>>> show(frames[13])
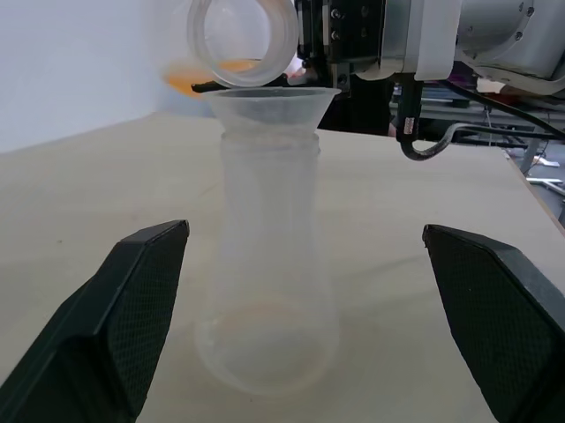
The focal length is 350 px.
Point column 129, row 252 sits 7.1 cm from the camera.
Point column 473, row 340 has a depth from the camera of 7.5 cm.
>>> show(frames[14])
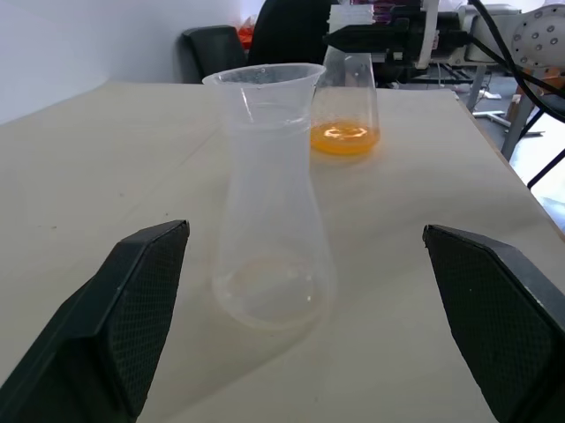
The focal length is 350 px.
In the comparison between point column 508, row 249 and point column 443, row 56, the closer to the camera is point column 508, row 249.
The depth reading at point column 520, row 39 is 29.0 cm.
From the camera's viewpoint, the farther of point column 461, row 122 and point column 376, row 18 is point column 461, row 122.
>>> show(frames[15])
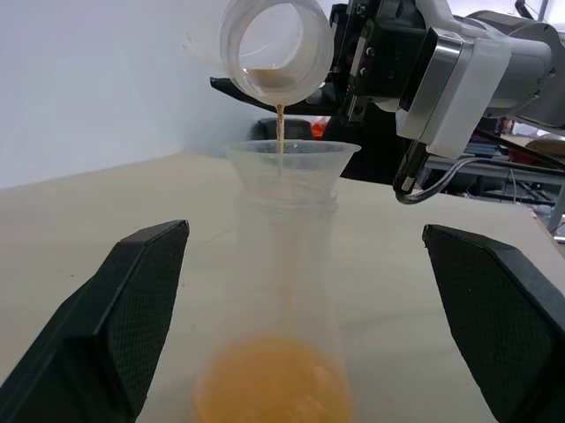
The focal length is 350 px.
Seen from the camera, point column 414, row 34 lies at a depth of 15.8 cm.
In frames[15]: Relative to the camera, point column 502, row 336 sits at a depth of 6.7 cm.
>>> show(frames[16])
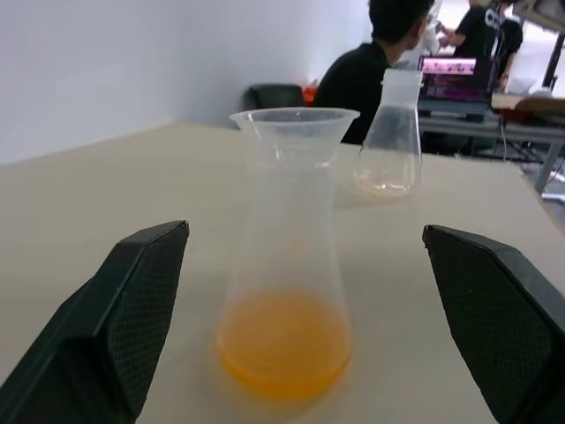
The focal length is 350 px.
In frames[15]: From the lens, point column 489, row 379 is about 7.1 cm away.
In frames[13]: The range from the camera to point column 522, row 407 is 6.2 cm.
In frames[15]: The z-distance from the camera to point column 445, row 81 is 14.7 cm.
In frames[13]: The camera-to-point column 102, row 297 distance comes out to 6.1 cm.
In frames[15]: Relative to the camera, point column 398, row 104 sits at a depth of 17.4 cm.
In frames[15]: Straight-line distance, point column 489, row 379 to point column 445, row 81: 12.2 cm.
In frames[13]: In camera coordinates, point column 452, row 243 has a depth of 8.7 cm.
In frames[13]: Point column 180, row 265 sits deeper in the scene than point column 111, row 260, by 2.5 cm.
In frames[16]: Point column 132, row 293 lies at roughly 6.5 cm from the camera.
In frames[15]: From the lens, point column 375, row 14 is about 17.2 cm away.
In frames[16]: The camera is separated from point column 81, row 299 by 6.1 cm.
